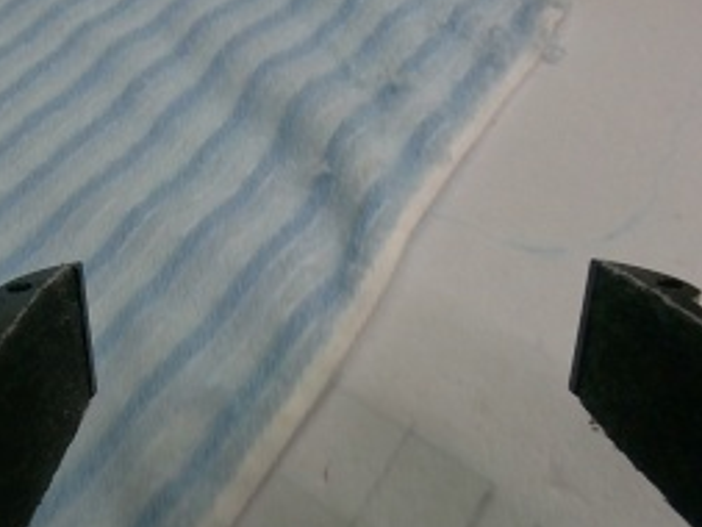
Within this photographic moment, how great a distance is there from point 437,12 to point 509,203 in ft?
0.30

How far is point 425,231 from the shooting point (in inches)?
6.60

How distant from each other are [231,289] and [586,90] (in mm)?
137

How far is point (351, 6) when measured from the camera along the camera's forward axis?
225mm

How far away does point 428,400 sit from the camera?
139 millimetres

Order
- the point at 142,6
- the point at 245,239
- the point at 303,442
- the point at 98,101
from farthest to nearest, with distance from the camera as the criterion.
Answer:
the point at 142,6 → the point at 98,101 → the point at 245,239 → the point at 303,442

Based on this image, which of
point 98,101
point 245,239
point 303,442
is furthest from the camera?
point 98,101

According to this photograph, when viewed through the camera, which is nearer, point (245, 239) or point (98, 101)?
point (245, 239)

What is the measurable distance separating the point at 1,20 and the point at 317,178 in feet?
0.46

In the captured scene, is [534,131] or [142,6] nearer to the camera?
[534,131]

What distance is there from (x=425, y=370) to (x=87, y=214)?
9.9 cm

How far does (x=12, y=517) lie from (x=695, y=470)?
8.6 cm

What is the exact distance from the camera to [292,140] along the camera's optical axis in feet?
0.60

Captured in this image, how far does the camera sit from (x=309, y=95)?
194 millimetres

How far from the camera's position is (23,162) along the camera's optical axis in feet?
0.55

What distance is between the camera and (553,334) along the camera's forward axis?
0.501 feet

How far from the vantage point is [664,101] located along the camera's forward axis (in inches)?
8.18

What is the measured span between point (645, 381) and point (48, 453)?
0.09m

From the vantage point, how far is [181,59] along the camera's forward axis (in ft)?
0.66

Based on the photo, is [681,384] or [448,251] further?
[448,251]

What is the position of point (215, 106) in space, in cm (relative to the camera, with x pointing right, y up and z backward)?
(-4.3, 5.0, -18.8)

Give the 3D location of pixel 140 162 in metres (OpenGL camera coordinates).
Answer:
(-0.063, 0.030, -0.172)

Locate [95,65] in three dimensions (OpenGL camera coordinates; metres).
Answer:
(-0.087, 0.068, -0.197)
